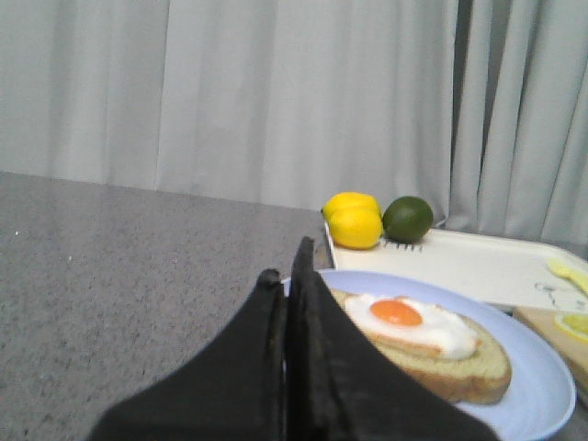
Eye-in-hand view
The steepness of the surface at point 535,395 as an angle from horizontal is 38 deg.
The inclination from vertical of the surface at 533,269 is 88 deg.
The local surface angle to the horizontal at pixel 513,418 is 18 deg.
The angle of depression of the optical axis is 15 deg.
